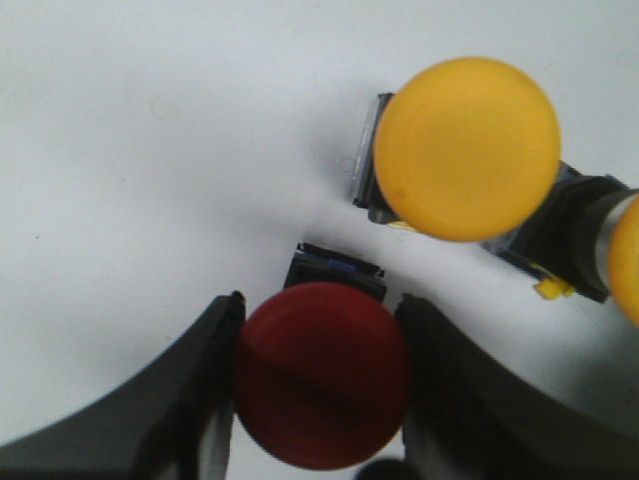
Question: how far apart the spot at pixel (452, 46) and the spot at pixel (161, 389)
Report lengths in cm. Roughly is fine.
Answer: ~15cm

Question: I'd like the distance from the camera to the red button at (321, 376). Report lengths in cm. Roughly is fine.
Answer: ~10cm

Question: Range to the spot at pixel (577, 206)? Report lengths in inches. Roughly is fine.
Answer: ~5in

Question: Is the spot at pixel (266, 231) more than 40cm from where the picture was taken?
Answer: no

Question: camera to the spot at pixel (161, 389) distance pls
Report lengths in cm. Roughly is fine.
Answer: ~8cm

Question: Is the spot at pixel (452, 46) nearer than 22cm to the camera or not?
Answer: yes

